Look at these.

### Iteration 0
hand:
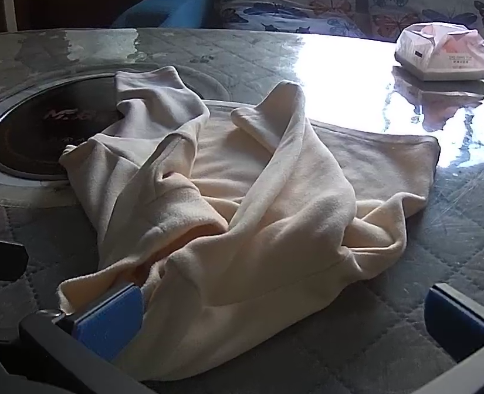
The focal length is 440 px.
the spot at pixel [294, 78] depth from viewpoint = 510 millimeters
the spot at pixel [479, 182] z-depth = 328 millimeters
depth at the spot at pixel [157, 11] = 1370 millimeters
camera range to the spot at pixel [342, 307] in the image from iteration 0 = 230 millimeters
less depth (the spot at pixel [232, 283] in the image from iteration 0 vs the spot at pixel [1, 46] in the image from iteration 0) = the spot at pixel [232, 283] in the image from iteration 0

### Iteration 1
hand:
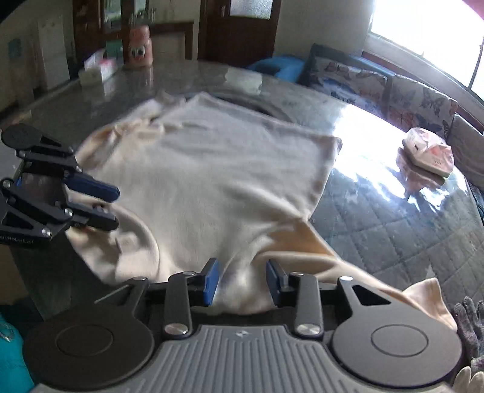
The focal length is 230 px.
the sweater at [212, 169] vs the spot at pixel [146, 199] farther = the sweater at [212, 169]
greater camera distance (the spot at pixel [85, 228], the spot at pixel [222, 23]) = the spot at pixel [222, 23]
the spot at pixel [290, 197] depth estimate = 239 millimeters
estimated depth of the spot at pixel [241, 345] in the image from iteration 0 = 203 millimeters
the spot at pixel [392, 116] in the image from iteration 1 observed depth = 1336 millimeters
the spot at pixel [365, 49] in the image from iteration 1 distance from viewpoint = 1493 millimeters
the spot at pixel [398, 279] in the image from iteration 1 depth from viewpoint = 188 millimeters
